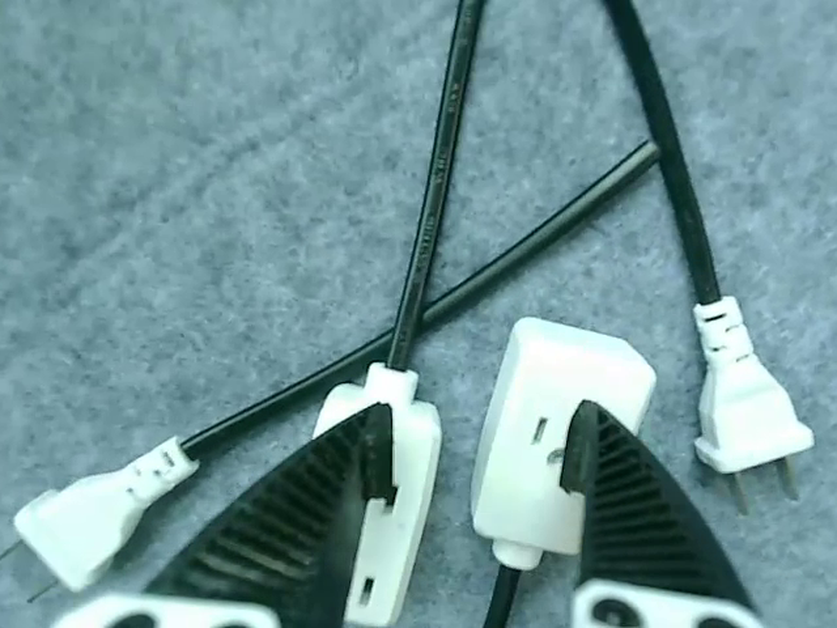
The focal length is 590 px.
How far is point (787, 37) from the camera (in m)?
0.149
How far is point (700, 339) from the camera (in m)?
0.160
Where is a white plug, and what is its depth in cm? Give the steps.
Position in the image: (556, 365)
Endpoints: (517, 568), (592, 331)
Apparent span = sqrt((592 - 517)^2 + (568 - 331)^2) = 249 px
Actual span ≈ 6.5 cm
Depth = focal length * actual span / apparent span = 590 * 6.5 / 249 = 15.4 cm
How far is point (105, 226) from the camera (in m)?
0.155
